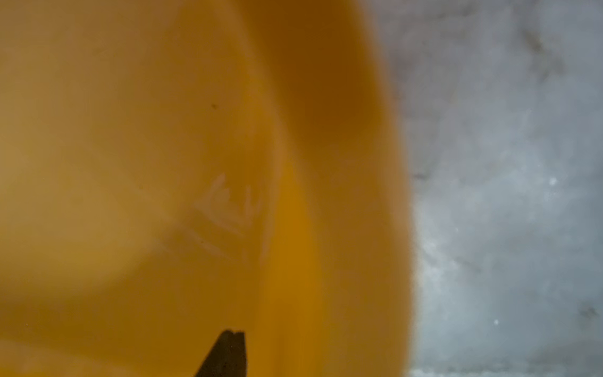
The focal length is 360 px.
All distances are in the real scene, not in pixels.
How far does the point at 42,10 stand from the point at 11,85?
21 mm

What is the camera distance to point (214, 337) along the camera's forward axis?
0.386 ft

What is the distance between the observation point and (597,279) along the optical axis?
3.97 inches

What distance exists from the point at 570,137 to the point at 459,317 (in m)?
0.06

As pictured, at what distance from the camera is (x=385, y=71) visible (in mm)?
80

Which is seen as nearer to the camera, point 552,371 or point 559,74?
point 559,74

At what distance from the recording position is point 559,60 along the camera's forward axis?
0.08 metres

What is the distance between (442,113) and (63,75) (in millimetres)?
92

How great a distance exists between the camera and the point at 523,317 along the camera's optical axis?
109 mm

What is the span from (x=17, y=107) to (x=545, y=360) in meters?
0.16

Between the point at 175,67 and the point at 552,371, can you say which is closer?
the point at 175,67

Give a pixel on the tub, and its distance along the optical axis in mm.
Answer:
(71,104), 87 mm

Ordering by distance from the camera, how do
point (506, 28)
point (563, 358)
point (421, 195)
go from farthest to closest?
point (563, 358) > point (421, 195) > point (506, 28)

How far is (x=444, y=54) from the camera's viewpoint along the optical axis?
0.08 meters

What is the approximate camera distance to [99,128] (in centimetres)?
8.9

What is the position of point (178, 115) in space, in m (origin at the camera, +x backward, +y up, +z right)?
(-0.086, 0.017, -0.030)

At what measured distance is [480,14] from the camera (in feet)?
0.24

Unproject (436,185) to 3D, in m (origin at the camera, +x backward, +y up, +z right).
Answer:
(-0.092, 0.001, 0.034)
